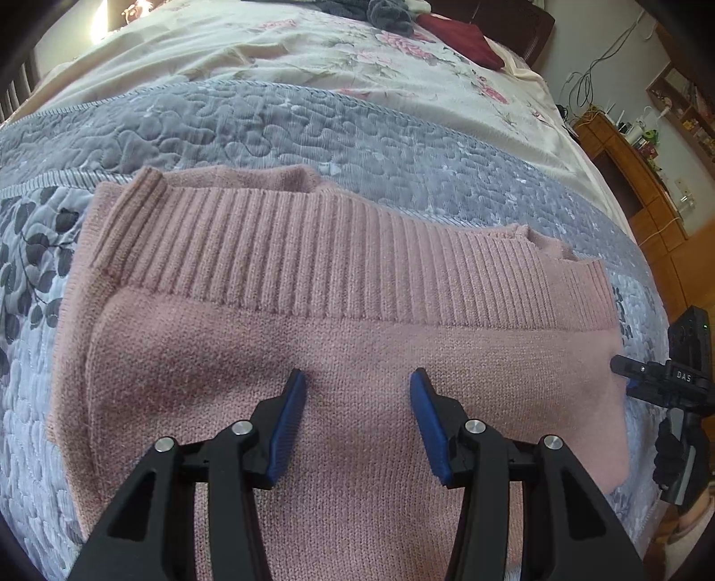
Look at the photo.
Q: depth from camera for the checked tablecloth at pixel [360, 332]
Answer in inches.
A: The camera can't see the checked tablecloth from here.
